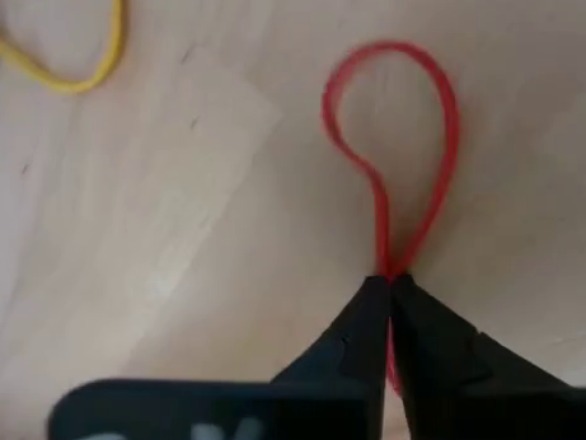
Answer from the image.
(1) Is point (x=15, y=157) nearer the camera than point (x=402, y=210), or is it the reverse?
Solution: point (x=402, y=210)
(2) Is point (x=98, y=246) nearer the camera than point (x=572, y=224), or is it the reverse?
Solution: point (x=572, y=224)
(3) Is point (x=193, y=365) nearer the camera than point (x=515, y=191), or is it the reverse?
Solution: point (x=515, y=191)
